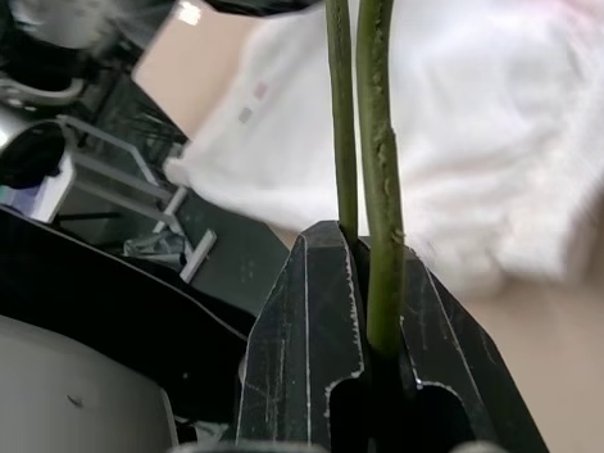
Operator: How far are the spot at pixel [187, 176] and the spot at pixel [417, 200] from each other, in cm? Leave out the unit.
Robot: 24.1
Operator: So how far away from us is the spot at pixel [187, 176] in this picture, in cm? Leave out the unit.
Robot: 42.0
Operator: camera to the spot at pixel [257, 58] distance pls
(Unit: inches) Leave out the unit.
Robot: 16.7
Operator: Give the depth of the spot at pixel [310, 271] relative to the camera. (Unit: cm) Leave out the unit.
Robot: 7.0
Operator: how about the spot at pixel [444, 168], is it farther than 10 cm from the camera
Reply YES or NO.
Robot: YES.
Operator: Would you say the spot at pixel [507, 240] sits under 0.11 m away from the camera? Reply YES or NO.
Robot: NO.
